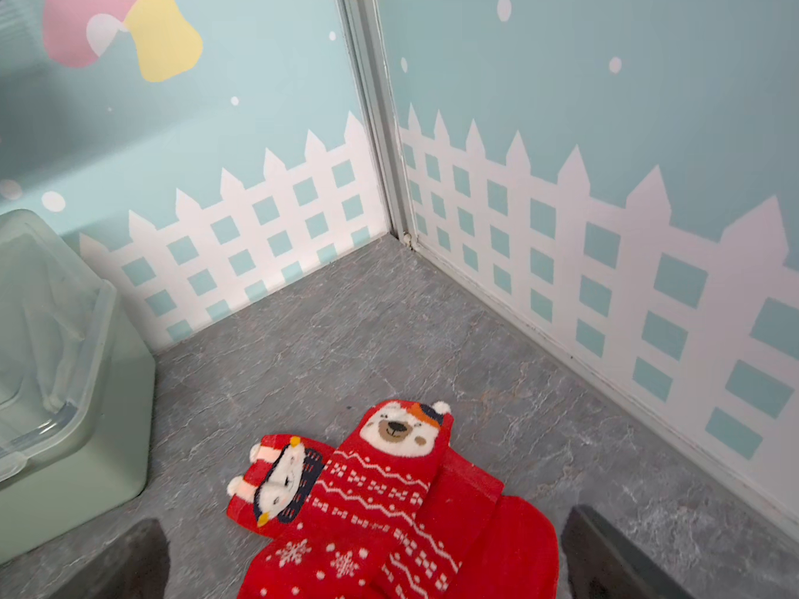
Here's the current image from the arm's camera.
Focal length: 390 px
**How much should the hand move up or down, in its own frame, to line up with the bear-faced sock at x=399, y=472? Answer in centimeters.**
Down 14 cm.

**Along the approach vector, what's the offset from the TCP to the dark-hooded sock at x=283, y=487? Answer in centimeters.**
18 cm.

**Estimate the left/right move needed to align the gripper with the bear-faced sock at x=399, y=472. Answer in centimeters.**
Right 3 cm.

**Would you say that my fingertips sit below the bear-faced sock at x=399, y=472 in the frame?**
Yes.

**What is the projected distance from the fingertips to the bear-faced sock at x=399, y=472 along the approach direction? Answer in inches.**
6 in.

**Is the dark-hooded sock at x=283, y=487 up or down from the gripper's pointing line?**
Down.

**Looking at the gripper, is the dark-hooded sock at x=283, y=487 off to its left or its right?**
Left.

